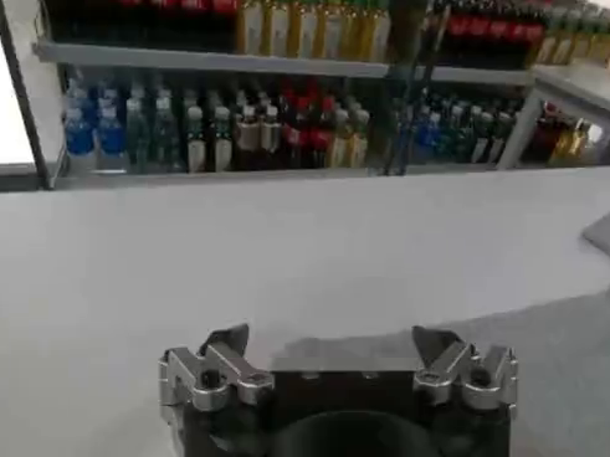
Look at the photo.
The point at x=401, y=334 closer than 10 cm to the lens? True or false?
False.

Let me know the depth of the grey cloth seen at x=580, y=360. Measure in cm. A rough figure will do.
27 cm.

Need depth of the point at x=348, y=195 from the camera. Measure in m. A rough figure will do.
0.42 m.

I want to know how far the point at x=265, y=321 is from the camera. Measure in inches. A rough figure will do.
11 in.

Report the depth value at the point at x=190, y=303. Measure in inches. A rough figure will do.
11 in.

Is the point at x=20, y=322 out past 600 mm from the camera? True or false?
False.

